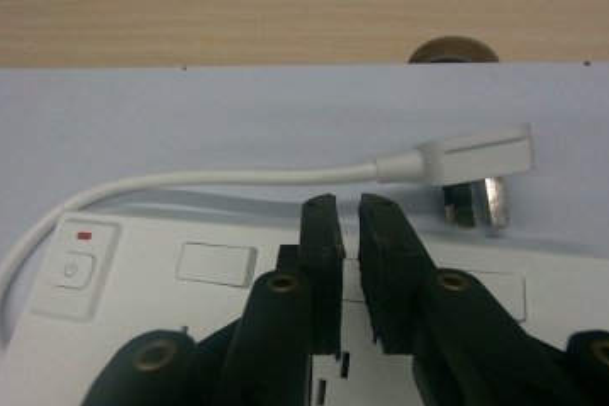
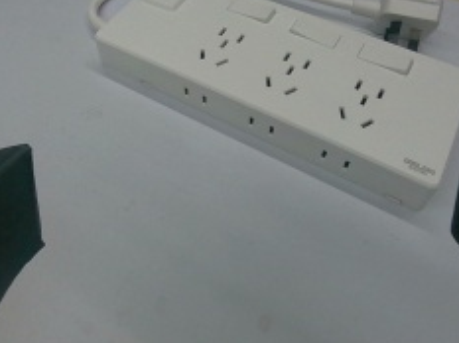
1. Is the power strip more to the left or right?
right
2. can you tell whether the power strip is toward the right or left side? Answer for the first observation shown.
left
